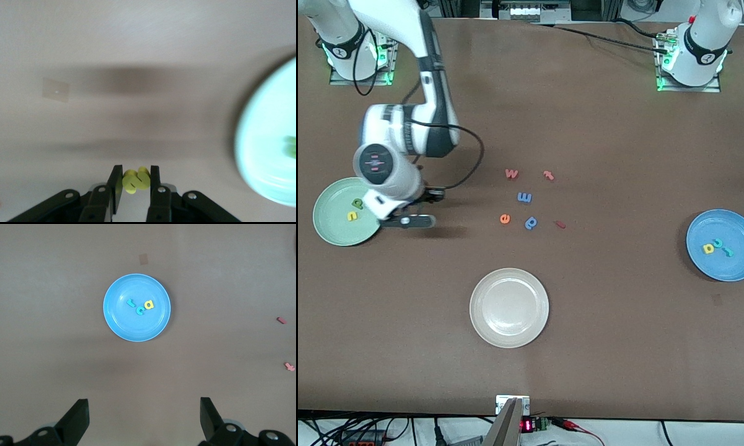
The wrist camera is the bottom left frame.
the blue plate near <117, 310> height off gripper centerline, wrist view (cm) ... up: 8.9
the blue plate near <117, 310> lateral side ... left
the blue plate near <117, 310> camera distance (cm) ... 57.1
